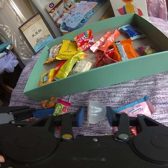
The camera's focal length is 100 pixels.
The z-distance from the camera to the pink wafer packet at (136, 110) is 13.4 cm.
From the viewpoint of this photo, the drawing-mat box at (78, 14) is 37.6 cm away.
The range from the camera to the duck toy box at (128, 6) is 24.2 cm.
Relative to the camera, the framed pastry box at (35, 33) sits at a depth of 46.2 cm.
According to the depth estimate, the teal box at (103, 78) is 17.3 cm from the camera.
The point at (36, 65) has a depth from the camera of 30.3 cm.
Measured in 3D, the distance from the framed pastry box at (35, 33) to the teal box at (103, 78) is 52.3 cm.
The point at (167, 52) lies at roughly 10.8 cm from the camera.
